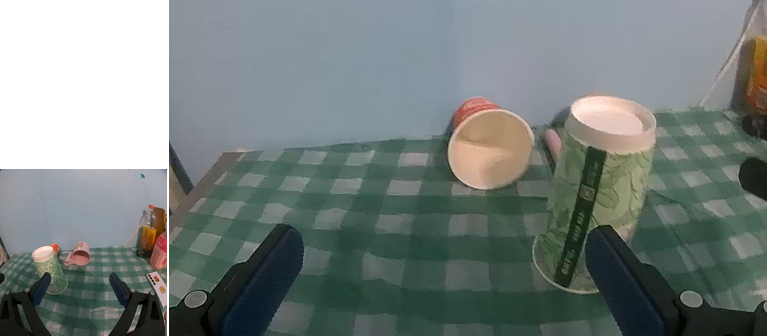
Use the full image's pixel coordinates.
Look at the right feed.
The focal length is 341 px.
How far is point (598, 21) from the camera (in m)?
0.406
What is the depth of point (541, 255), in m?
0.266
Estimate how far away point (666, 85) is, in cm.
44.8
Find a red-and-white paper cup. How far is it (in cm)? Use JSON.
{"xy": [489, 149], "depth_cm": 41.2}
